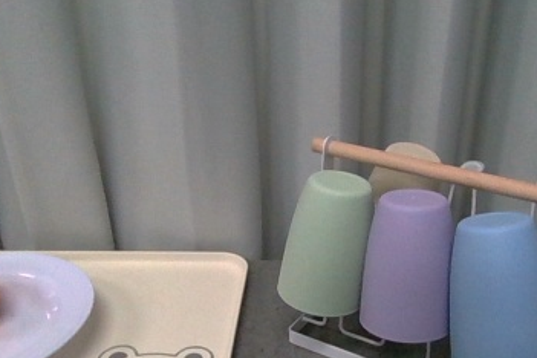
Prompt: Would cropping away the right half of this picture keep the purple cup in view?
Response: no

Prompt: Nudging the purple cup so it sits nearer the image's vertical centre line means moving it which way, right or left?
Response: left

